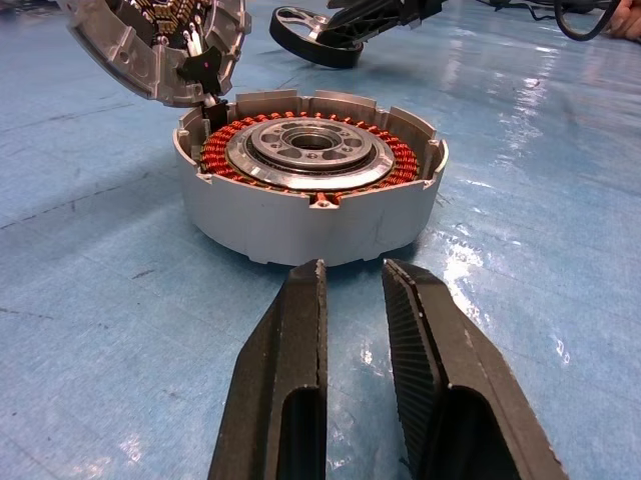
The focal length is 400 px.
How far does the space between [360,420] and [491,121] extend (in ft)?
0.77

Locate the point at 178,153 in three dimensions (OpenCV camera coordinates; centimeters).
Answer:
(-4.4, -2.8, 12.0)

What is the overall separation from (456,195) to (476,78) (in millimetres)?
221

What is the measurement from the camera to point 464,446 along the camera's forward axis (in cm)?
6.2

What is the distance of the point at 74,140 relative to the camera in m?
0.20

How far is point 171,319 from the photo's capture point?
0.11 metres

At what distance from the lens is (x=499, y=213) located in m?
0.17

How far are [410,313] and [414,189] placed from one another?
2.19 inches

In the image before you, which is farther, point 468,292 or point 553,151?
point 553,151

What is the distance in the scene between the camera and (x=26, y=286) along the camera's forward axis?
0.383ft

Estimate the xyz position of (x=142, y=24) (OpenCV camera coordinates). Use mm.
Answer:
(-58, -72, 126)

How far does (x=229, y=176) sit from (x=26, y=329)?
0.07 meters

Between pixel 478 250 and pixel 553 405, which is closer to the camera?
pixel 553 405

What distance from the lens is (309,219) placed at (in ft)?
0.36

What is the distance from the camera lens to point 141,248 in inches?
5.26

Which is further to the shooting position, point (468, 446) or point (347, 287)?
point (347, 287)

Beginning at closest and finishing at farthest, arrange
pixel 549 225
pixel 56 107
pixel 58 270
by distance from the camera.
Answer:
pixel 58 270 → pixel 549 225 → pixel 56 107

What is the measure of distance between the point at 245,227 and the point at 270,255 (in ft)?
0.04

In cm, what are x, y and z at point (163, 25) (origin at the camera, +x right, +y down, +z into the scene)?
(-5.5, -7.7, 13.5)

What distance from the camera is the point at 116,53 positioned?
114 mm

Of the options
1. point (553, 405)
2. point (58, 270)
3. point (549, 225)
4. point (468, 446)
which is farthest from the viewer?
point (549, 225)

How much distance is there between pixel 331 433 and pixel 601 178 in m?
0.20

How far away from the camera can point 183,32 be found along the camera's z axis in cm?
14.3
